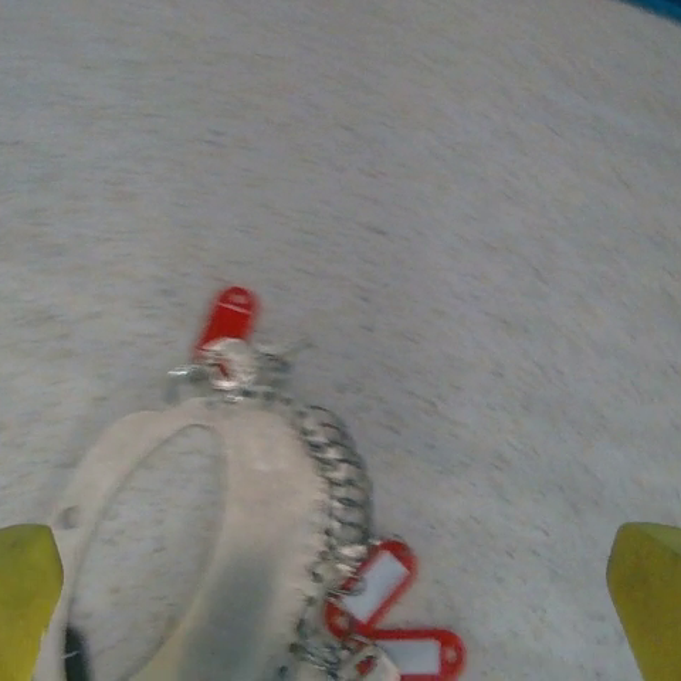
Looking at this shot, is the red-tagged key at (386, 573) on the left side of the fingertips? Return JSON.

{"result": false}

how far and which way, in camera directions (left/right, up/down, forward/back), is the red tag at (424, 653) from the red-tagged key at (386, 573)? Answer in cm. Count right and up and forward as positive. Return JSON.

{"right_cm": 1.6, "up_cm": -3.2, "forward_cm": -0.7}

